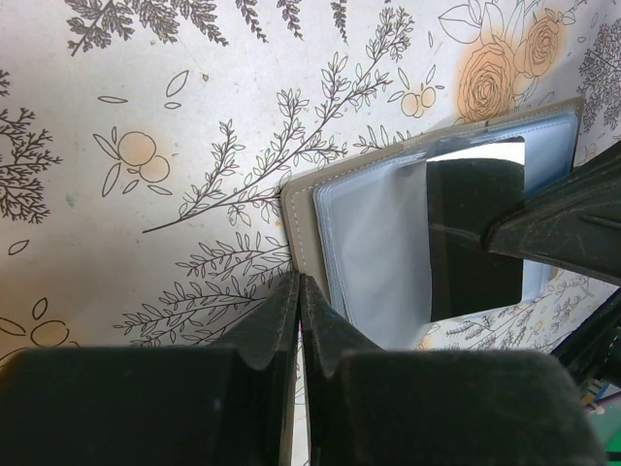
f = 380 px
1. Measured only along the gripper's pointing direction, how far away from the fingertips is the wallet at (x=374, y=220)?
About 22 mm.
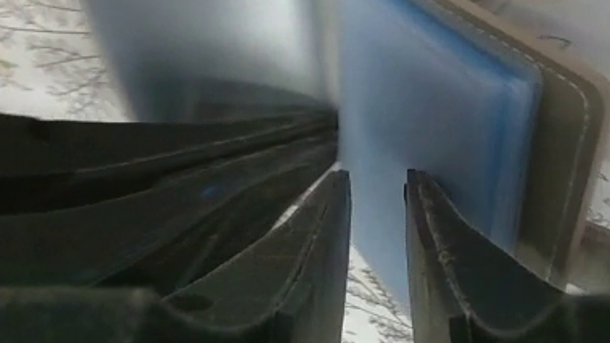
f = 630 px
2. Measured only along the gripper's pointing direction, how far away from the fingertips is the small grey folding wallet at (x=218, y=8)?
About 51 mm.
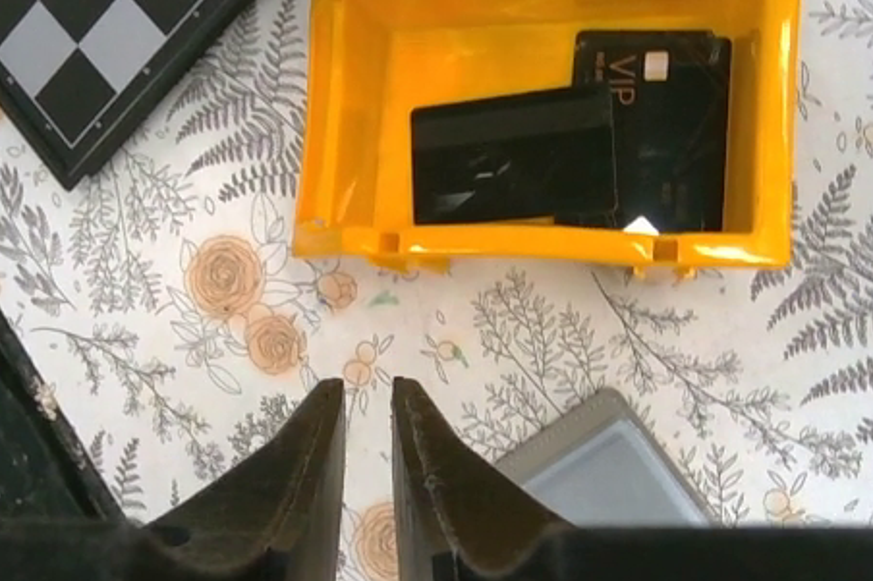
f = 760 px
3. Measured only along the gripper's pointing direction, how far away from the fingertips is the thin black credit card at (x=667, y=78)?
About 180 mm.
